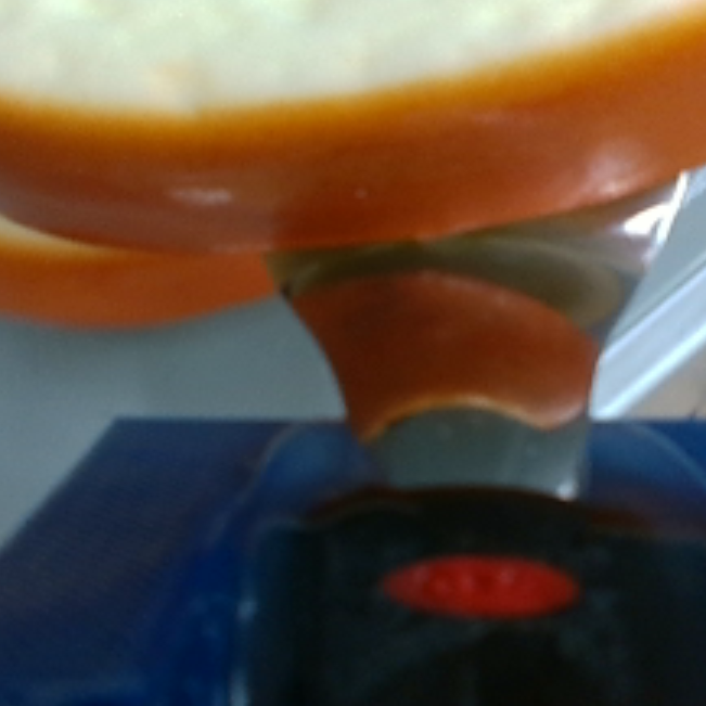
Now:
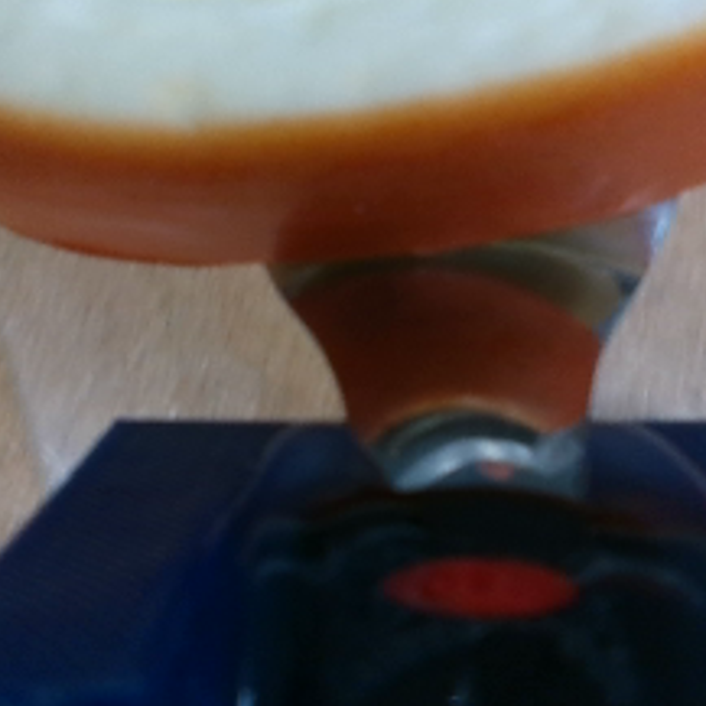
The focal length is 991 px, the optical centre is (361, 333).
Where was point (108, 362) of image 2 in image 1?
out of view
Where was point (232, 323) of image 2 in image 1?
out of view
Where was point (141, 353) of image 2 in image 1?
out of view
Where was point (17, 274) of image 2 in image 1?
out of view
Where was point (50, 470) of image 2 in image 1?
out of view
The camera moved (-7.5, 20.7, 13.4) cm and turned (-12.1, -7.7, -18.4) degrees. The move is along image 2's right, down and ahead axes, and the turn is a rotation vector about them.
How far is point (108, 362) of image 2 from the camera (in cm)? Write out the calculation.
Same point in image 1: out of view, so can't triangulate
Depth: about 23.5 cm
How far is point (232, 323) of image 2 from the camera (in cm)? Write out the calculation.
Same point in image 1: out of view, so can't triangulate
Depth: about 23.6 cm
